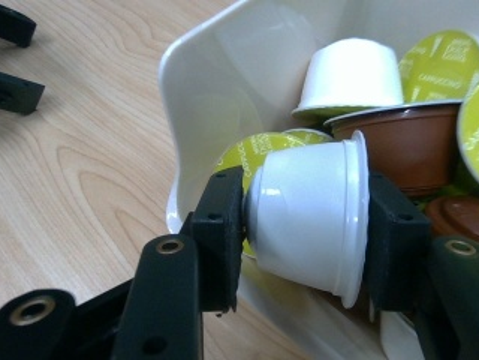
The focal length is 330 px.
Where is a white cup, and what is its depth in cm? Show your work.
Pixel: (306, 204)
Edges: (245, 213), (366, 220)
Size in the image = sqrt((366 - 245)**2 + (220 - 213)**2) = 121 px
True size ~ 3.3 cm
Depth = focal length * true size / size in the image = 330 * 3.3 / 121 = 9.0 cm
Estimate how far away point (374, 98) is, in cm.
12.4
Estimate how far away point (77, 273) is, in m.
0.17
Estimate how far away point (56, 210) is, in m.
0.18
